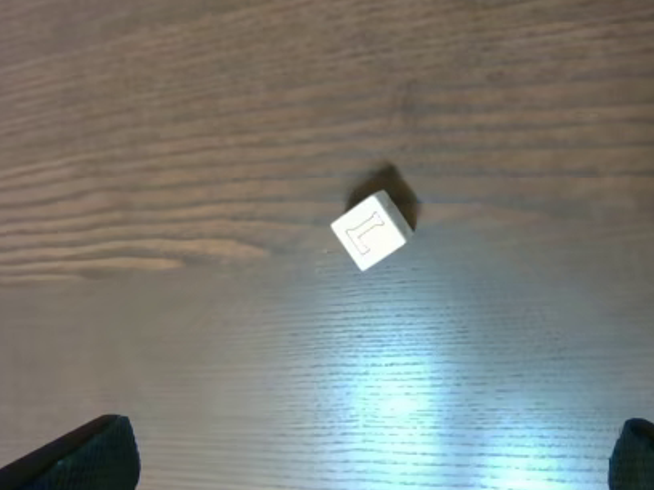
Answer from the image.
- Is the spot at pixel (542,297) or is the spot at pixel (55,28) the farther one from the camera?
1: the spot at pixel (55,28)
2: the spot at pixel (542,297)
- 1
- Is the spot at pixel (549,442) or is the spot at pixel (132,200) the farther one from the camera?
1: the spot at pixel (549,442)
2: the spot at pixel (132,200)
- 2
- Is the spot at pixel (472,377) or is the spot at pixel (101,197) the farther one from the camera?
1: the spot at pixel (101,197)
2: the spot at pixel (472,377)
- 1
